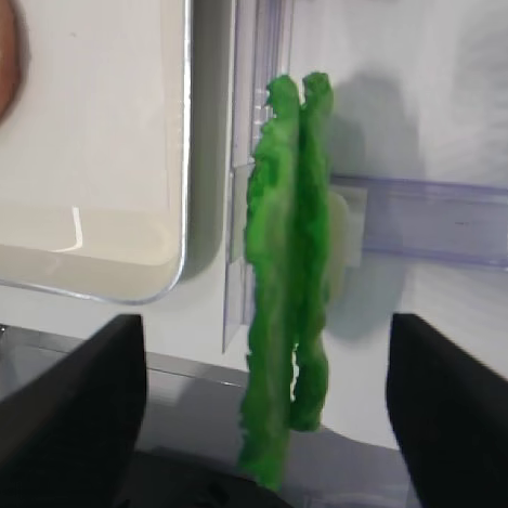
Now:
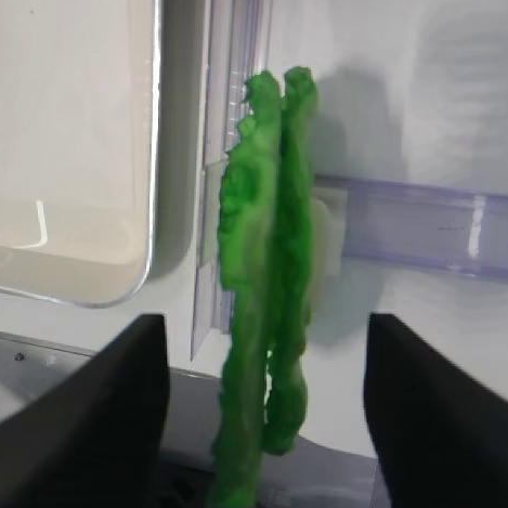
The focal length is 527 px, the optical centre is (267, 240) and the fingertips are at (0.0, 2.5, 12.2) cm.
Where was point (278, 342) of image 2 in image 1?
[299, 319]
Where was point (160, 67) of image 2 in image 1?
[191, 78]
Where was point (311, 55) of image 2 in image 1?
[330, 62]
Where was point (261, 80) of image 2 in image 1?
[280, 82]
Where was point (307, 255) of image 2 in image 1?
[323, 236]
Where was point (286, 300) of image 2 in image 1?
[306, 280]
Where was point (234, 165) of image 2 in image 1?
[258, 161]
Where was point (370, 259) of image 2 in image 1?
[391, 254]
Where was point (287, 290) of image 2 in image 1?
[307, 271]
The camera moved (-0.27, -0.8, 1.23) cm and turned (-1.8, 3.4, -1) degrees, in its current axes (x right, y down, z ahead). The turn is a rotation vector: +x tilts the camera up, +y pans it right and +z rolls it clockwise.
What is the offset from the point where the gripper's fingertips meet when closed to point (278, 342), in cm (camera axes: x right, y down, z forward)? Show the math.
In image 1: (299, 319)
Lens distortion: small
Without the rotation = (299, 319) rotated by (1.8, -3.4, 1) degrees = (266, 302)
Shift in y = 302 - 342 = -40 px
Pixels from centre = 302 - 240 = 62 px
Depth = (focal length * move down - pixels from centre * move ahead) / shift = (527 * (-0.8) - 62 * 1.23) / (-40) = (-421.6 - 76.26) / (-40) = -497.86 / (-40) = 12.4 cm
Right of the camera = (x - centre x) * depth / focal length = (278 - 267) * 12.4 / 527 = 0.3 cm
Down from the camera = (y - centre y) * depth / focal length = (342 - 240) * 12.4 / 527 = 2.4 cm
Offset = (right, down, depth) - fingertips = (0.3, 2.4, 12.4) - (0.0, 2.5, 12.2) = (0.3, -0.1, 0.2) cm
If I closed now, would that point be between the fingertips? yes
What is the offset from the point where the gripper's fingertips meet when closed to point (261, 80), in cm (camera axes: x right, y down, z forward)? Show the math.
In image 1: (280, 82)
Lens distortion: small
Without the rotation = (280, 82) rotated by (1.8, -3.4, 1) degrees = (252, 64)
Shift in y = 64 - 80 = -16 px
Pixels from centre = 64 - 240 = -176 px
Depth = (focal length * move down - pixels from centre * move ahead) / shift = (527 * (-0.8) - (-176) * 1.23) / (-16) = (-421.6 - (-216.48)) / (-16) = -205.12 / (-16) = 12.8 cm
Right of the camera = (x - centre x) * depth / focal length = (261 - 267) * 12.8 / 527 = -0.1 cm
Down from the camera = (y - centre y) * depth / focal length = (80 - 240) * 12.8 / 527 = -3.9 cm
Offset = (right, down, depth) - fingertips = (-0.1, -3.9, 12.8) - (0.0, 2.5, 12.2) = (-0.1, -6.4, 0.6) cm
If I closed now, would that point be between the fingertips? no
